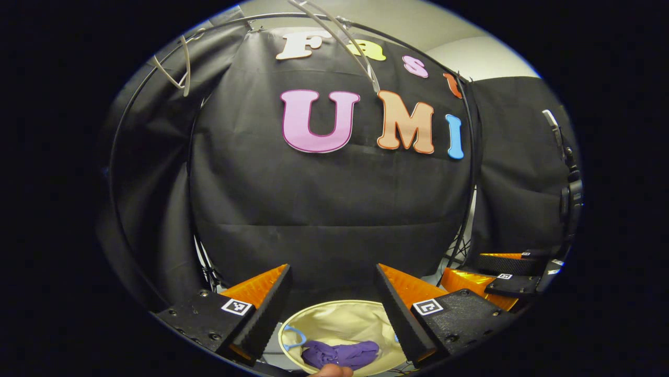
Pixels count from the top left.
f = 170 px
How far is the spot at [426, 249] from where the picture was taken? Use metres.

0.76 meters.

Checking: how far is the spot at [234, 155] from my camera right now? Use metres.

0.47 meters.

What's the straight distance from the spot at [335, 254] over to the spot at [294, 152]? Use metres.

0.48 meters.

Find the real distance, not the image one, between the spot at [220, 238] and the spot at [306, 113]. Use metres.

0.61 meters.

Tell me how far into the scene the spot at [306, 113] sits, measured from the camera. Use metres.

0.53 meters.

